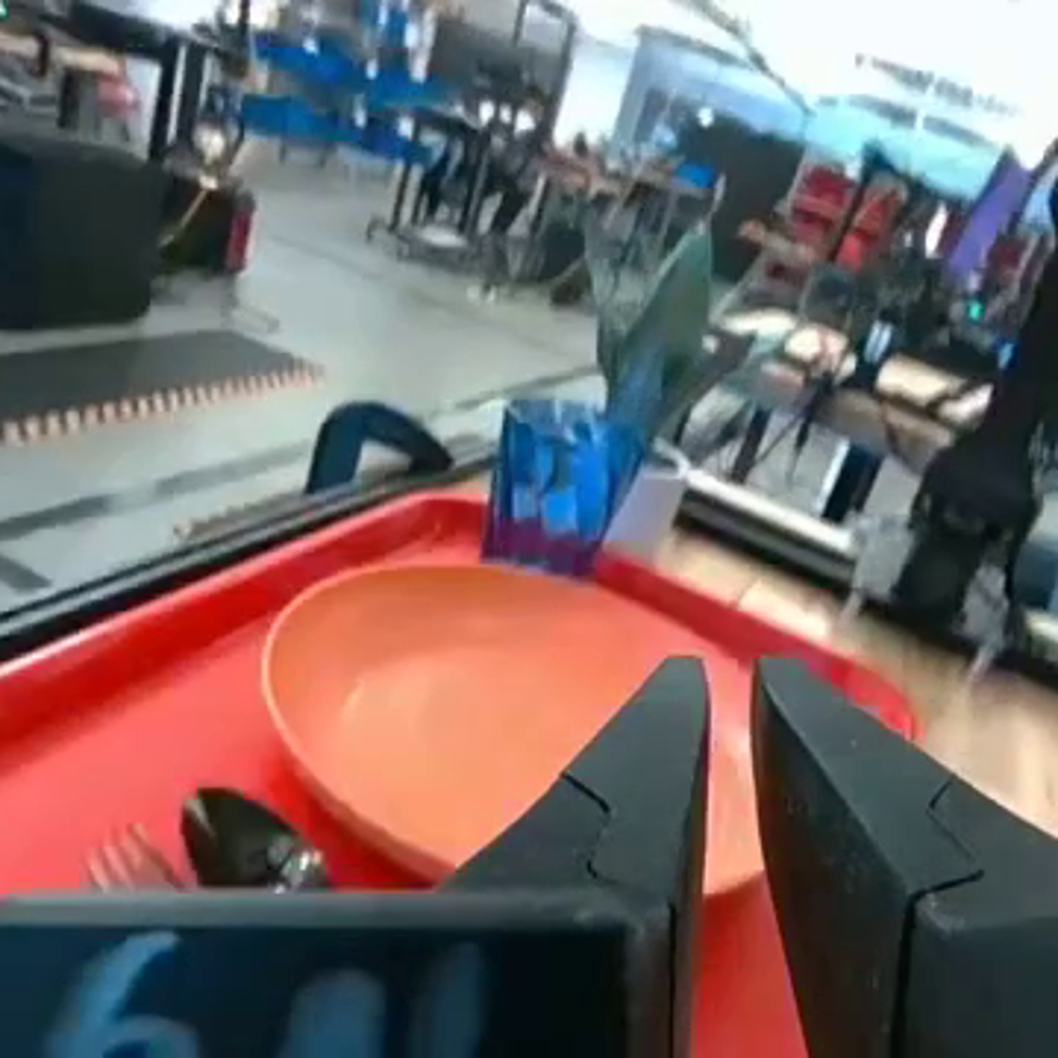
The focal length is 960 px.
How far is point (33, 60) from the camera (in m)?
3.476
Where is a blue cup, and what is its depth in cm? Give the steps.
Pixel: (568, 465)
Opposite edges: (495, 473), (622, 498)
Apparent size = √((622 - 495)² + (498 - 473)²) = 129 px
True size ≈ 7.6 cm
Distance from the camera = focal length × true size / apparent size = 960 × 7.6 / 129 = 56.6 cm
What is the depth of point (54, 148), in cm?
308.8
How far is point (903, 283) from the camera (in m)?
1.919
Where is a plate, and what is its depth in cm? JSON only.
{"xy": [451, 671], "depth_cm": 47.6}
